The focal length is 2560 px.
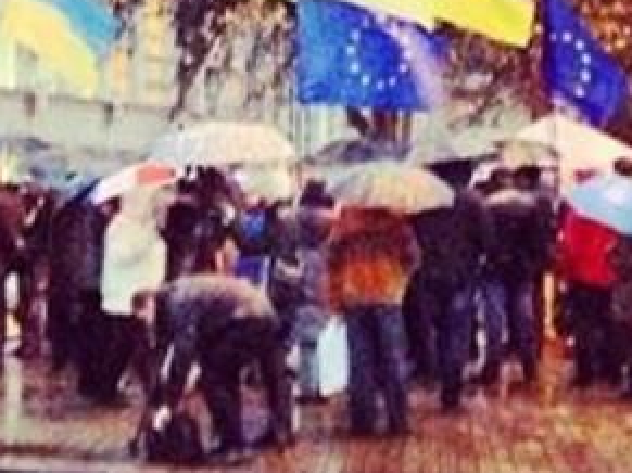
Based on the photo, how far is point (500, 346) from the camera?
19381 mm

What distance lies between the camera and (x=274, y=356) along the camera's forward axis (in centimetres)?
1405

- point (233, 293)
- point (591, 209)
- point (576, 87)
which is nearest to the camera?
point (233, 293)

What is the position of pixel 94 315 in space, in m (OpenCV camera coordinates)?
(-1.55, 0.55, 17.97)

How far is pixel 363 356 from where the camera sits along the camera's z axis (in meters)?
15.4

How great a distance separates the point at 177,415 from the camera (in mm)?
14055

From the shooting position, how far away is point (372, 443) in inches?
598

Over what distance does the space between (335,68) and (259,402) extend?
8.95 feet

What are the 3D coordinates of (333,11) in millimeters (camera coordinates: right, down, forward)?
(126, -1641, 18656)

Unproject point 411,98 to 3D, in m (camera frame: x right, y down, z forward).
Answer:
(0.71, -1.02, 18.90)

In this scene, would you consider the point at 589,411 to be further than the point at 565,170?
No

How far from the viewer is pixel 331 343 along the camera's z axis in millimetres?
17462

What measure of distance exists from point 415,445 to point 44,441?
2184 millimetres

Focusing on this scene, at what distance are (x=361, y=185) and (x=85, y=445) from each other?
222cm

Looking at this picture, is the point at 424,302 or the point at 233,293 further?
the point at 424,302

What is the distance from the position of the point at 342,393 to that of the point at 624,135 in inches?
715

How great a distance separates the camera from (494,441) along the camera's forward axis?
1546 cm

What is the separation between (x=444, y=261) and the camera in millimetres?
17708

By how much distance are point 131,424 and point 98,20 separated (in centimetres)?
359

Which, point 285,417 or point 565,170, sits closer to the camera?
point 285,417

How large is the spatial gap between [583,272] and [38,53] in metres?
4.27

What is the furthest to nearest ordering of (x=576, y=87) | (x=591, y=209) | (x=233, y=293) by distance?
(x=576, y=87)
(x=591, y=209)
(x=233, y=293)

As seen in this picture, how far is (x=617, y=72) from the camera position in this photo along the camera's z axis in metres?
21.1
